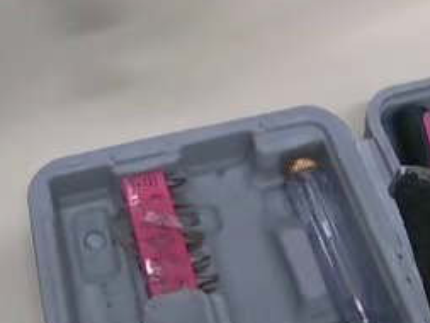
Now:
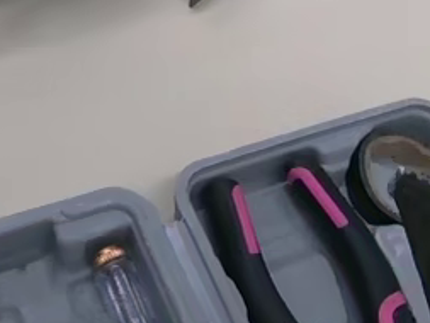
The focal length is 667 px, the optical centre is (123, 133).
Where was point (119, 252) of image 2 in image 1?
[312, 163]
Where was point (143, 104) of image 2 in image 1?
[337, 35]
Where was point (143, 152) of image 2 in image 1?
[336, 78]
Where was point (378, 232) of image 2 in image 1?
out of view
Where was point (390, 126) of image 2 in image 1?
out of view
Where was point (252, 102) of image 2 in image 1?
out of view
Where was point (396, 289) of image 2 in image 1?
out of view
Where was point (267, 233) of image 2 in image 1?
out of view
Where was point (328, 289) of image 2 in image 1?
out of view
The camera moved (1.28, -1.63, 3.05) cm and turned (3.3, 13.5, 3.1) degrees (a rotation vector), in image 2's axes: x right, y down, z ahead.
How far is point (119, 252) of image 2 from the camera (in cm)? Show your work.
In image 1: (312, 163)
Lens distortion: small
Without the rotation = (312, 163) rotated by (-3.3, -13.5, -3.1) degrees = (153, 194)
Shift in y = 194 - 252 = -58 px
Pixels from centre = 194 - 133 = 61 px
Depth = (focal length · move down - pixels from centre · move ahead) / shift = (667 · (-1.63) - 61 · 3.05) / (-58) = (-1087.21 - 186.05) / (-58) = -1273.26 / (-58) = 22.0 cm
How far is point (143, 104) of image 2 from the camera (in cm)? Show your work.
In image 1: (337, 35)
Lens distortion: small
Without the rotation = (337, 35) rotated by (-3.3, -13.5, -3.1) degrees = (168, 71)
Shift in y = 71 - 104 = -33 px
Pixels from centre = 71 - 133 = -62 px
Depth = (focal length · move down - pixels from centre · move ahead) / shift = (667 · (-1.63) - (-62) · 3.05) / (-33) = (-1087.21 - (-189.1)) / (-33) = -898.11 / (-33) = 27.2 cm
